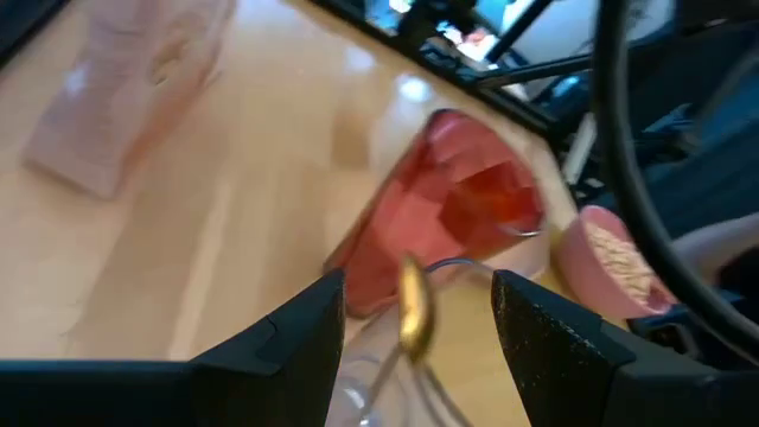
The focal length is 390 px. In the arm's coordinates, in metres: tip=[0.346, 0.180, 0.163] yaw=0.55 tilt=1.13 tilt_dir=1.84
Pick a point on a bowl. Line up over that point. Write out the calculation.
Bowl: pixel (601, 294)
Where the gripper would land: (247, 417)
Error right in the picture ≈ 0.383 m
Error up in the picture ≈ 0.172 m
Picture right, in the arm's axes = (cos(yaw), sin(yaw)) = (cos(0.55), sin(0.55)) = (0.853, 0.523)
Picture up, in the arm's axes = (-sin(yaw), cos(yaw)) = (-0.523, 0.853)
Move = error right · picture right + error up · picture up = 0.383 · (0.853, 0.523) + 0.172 · (-0.523, 0.853) = (0.237, 0.347) m
Goal = tip + move = (0.346, 0.180) + (0.237, 0.347) = (0.583, 0.527) m
Length of the move = √(0.237² + 0.347²) = 0.420 m
Lined up before moving (within 0.02 m)? 0.420 ≥ 0.02, so no
